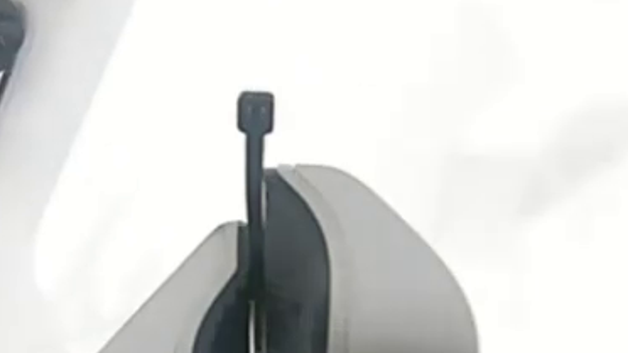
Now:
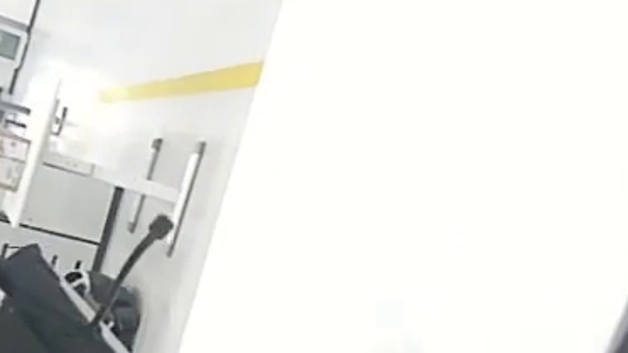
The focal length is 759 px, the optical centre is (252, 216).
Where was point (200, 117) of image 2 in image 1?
out of view
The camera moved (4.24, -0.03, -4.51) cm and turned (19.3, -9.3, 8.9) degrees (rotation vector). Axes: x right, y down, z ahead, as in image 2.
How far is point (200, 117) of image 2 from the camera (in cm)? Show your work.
Same point in image 1: out of view, so can't triangulate
Depth by eye: about 307.6 cm
